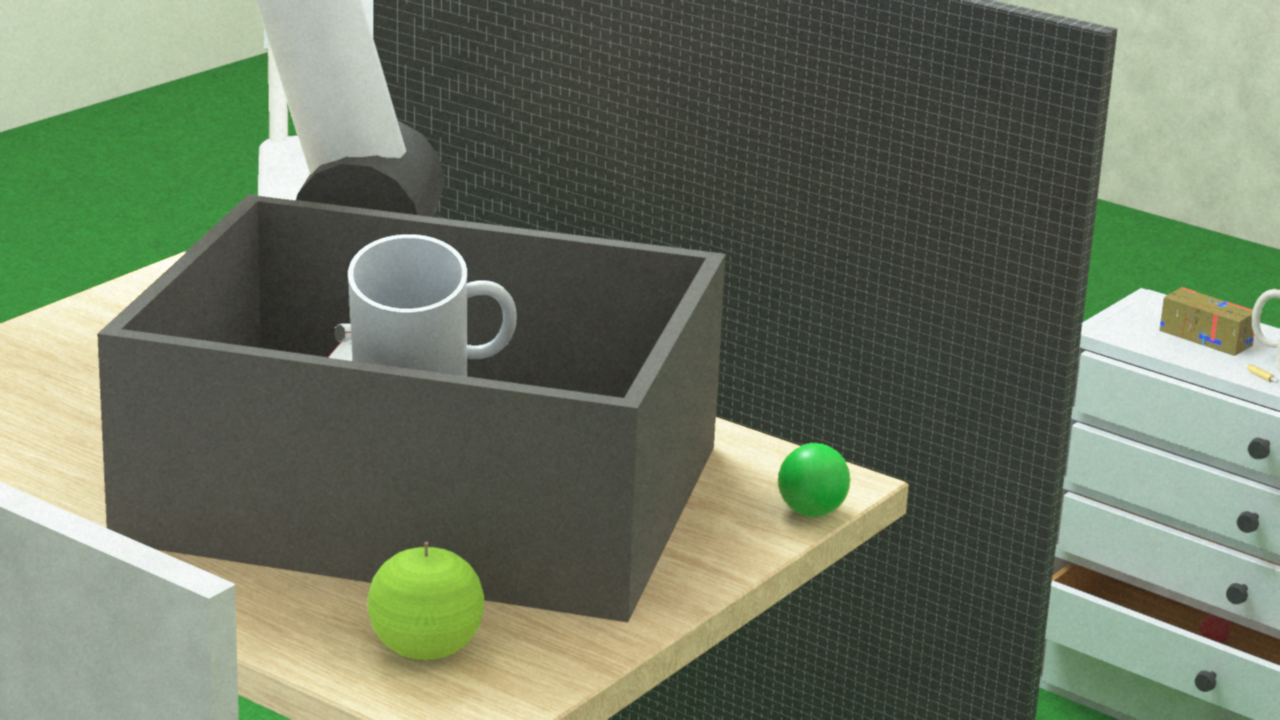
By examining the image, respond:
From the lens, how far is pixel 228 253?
2097mm

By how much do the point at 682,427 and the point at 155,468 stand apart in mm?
394

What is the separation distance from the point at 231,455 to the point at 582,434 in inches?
10.51

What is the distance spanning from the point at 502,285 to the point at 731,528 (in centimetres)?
28.1

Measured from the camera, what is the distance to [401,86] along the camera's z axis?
104.15 inches

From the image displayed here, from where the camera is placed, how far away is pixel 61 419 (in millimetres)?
2150

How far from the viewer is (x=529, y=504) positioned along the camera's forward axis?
186.6 cm

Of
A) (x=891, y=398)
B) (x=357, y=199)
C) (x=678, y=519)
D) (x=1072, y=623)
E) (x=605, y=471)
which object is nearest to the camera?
(x=605, y=471)

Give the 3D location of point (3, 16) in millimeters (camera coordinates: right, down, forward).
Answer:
(-1304, -704, 5393)

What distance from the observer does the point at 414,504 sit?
188.8 centimetres

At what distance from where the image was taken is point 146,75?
226.68 inches

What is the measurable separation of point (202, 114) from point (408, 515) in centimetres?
386.4

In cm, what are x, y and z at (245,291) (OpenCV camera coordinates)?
(-32.2, -5.6, 214.7)

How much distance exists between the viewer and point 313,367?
1.863 metres

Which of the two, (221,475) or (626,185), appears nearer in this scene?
(221,475)

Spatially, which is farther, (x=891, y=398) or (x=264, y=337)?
(x=891, y=398)

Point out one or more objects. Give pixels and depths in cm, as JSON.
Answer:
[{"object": "mug", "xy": [414, 286], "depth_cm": 196.3}]

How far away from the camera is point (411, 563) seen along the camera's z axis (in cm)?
180.2
